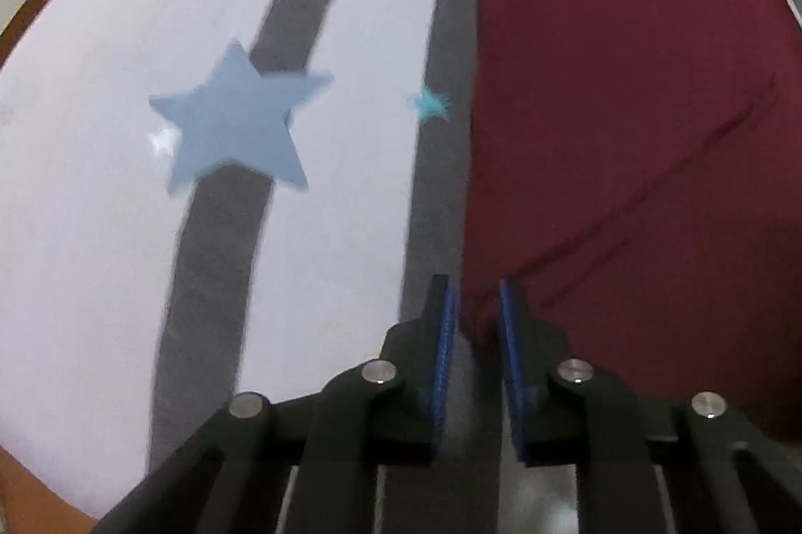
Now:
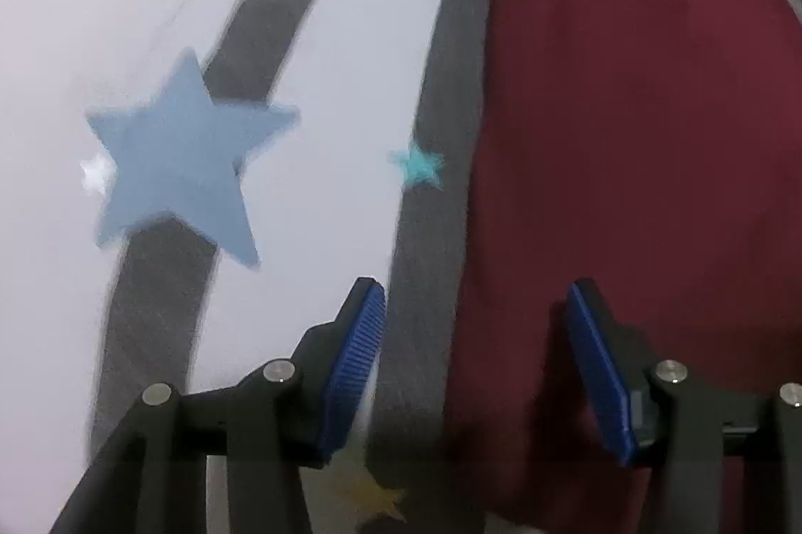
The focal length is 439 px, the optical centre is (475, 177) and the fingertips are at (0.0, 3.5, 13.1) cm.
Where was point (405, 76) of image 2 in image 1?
[413, 42]
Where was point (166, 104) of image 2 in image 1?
[219, 82]
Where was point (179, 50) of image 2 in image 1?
[225, 41]
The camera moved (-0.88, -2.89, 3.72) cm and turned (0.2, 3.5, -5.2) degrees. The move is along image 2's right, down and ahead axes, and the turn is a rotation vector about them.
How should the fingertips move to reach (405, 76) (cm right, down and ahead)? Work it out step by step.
Match in image 1: (413, 42)
Lens distortion: too large to triangulate
Estimated depth ≈ 16.9 cm
Right of the camera ≈ -2.8 cm
Down from the camera ≈ -4.0 cm
From the fingertips = (right, down, depth) − fingertips = (-2.8, -4.0, 16.9) − (0.0, 3.5, 13.1) = (-2.8, -7.5, 3.8) cm
Between the fingers? no
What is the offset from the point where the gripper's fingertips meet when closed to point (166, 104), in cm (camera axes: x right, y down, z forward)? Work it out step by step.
Match in image 1: (219, 82)
Lens distortion: too large to triangulate
Estimated depth ≈ 14.1 cm
Right of the camera ≈ -12.3 cm
Down from the camera ≈ -2.9 cm
From the fingertips = (right, down, depth) − fingertips = (-12.3, -2.9, 14.1) − (0.0, 3.5, 13.1) = (-12.3, -6.4, 1.0) cm
Between the fingers? no
